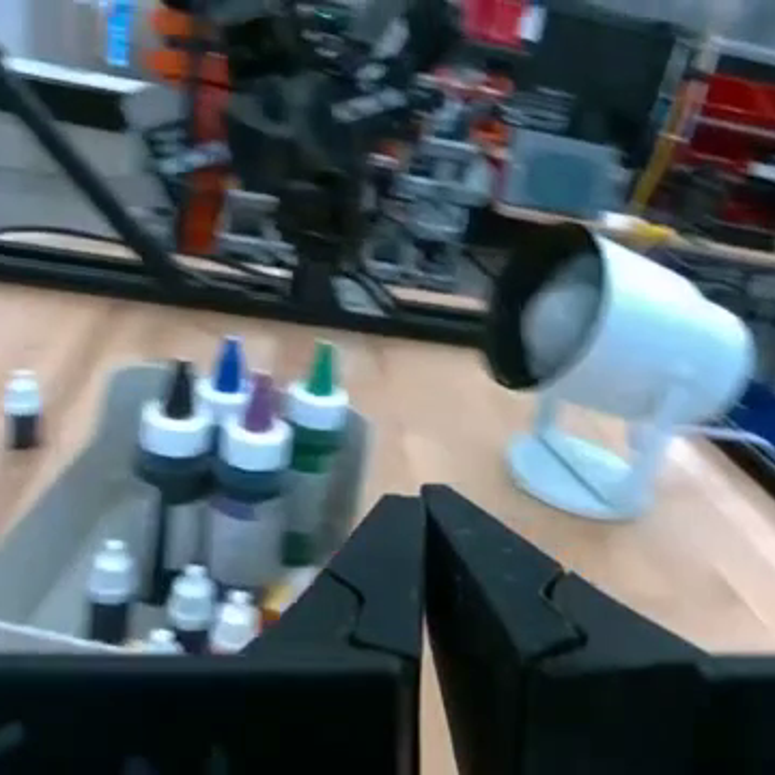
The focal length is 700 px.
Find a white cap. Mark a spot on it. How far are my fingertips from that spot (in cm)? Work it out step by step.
Where the fingertips would meet: pixel (421, 509), depth ≈ 10.9 cm
White cap: pixel (113, 584), depth ≈ 28.6 cm
Ahead = object depth - fingertip depth = 28.6 - 10.9 = 17.7 cm
Right of the fingertips ≈ -11.0 cm
Down from the fingertips ≈ 6.1 cm
Straight-line distance = sqrt(ahead^2 + right^2 + down^2) = sqrt(17.7^2 + (-11.0)^2 + 6.1^2) = 21.7 cm
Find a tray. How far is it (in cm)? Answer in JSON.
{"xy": [1, 603], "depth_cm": 27.6}
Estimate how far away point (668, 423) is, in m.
0.44
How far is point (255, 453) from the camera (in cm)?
28.9
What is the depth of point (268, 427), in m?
0.29
